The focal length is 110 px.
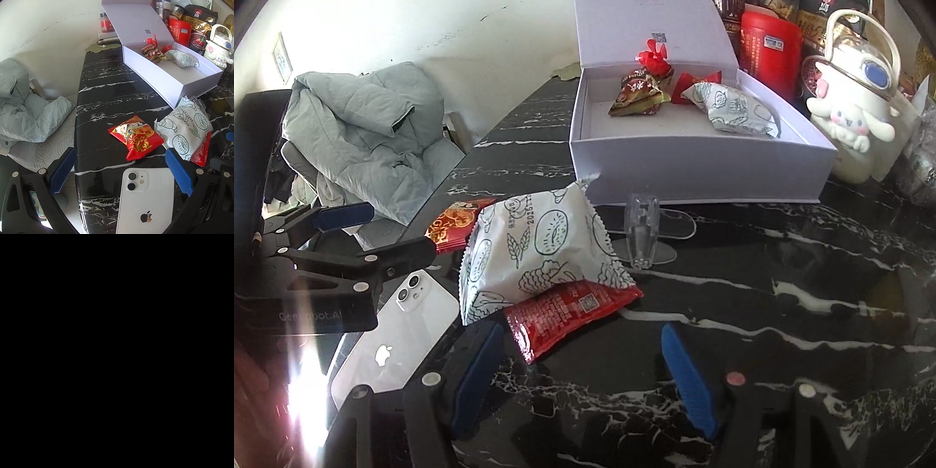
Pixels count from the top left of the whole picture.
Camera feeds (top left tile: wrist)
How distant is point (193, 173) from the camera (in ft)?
0.196

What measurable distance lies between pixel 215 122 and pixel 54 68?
2.552 feet

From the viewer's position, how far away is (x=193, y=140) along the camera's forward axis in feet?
0.391

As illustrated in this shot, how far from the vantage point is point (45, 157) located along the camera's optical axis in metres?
0.432

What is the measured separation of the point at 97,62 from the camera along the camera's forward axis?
0.344m

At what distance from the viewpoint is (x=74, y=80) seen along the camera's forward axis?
25.91 inches

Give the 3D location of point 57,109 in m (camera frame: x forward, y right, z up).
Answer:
(0.539, -0.326, 0.038)

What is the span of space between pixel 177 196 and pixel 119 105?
7.46 inches

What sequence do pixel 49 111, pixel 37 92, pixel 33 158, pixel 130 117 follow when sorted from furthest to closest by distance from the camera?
1. pixel 37 92
2. pixel 49 111
3. pixel 33 158
4. pixel 130 117

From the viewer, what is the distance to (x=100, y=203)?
0.382ft

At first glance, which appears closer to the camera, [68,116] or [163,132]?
[163,132]

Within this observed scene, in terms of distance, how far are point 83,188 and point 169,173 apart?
0.123 metres

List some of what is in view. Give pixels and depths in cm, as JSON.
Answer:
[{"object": "white phone", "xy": [146, 198], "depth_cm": 10.9}, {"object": "black marble table", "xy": [107, 93], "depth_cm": 23.9}, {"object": "red tin", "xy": [180, 31], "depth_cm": 28.6}, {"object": "white printed packet", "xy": [182, 58], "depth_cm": 25.2}, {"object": "red-gold snack packet", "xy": [136, 138], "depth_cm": 13.7}, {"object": "open white box", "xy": [175, 79], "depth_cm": 15.9}]

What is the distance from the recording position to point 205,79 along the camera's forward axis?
0.546 feet

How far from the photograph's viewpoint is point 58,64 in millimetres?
548

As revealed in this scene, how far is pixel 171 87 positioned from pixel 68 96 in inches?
28.97

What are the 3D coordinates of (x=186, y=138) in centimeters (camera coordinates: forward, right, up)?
(12.3, 9.1, -2.9)

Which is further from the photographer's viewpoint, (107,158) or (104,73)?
(104,73)
